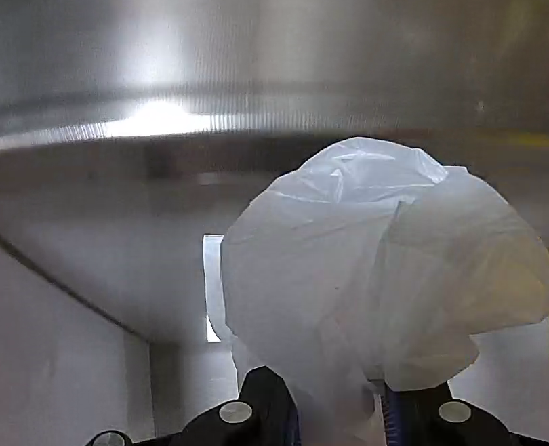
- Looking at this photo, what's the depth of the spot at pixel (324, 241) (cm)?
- I'd estimate 9.4 cm.
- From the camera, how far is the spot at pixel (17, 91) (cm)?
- It's 15.2 cm away.
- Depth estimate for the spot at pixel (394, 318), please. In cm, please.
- I'd say 8.4 cm.
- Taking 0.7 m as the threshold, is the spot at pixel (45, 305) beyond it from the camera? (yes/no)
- no
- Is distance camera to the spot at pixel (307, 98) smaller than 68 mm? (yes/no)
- no
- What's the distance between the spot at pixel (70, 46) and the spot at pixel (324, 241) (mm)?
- I'd say 154 mm.
